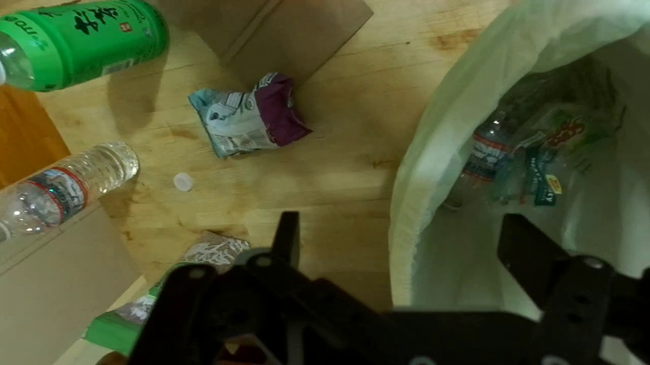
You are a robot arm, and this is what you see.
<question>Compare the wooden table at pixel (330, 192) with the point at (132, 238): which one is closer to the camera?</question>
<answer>The wooden table at pixel (330, 192) is in front.</answer>
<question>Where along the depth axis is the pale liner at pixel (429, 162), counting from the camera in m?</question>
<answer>The pale liner at pixel (429, 162) sits about 0.208 m away.</answer>
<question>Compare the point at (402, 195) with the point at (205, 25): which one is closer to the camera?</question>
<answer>It looks like the point at (402, 195) is nearer.</answer>
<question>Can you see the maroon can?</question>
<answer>No.</answer>
